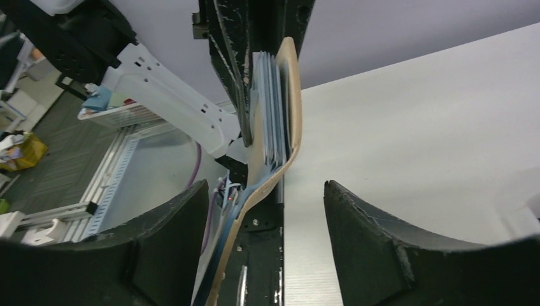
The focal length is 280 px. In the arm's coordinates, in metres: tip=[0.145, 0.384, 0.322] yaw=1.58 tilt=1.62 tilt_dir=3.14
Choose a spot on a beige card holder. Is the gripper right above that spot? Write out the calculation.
Beige card holder: pixel (286, 57)
Going straight down, the gripper lands at: (265, 184)
Offset right in the picture ≈ 0.027 m
Offset up in the picture ≈ 0.044 m
Picture right, in the arm's axes = (cos(yaw), sin(yaw)) = (cos(1.58), sin(1.58)) = (-0.009, 1.000)
Picture up, in the arm's axes = (-sin(yaw), cos(yaw)) = (-1.000, -0.009)
Move = offset right * picture right + offset up * picture up = 0.027 * (-0.009, 1.000) + 0.044 * (-1.000, -0.009) = (-0.044, 0.027) m
Target = tip + move = (0.145, 0.384) + (-0.044, 0.027) = (0.101, 0.411) m
Length of the move = sqrt((-0.044)^2 + 0.027^2) = 0.052 m
Lined up (within 0.02 m)? 0.052 >= 0.02, so no
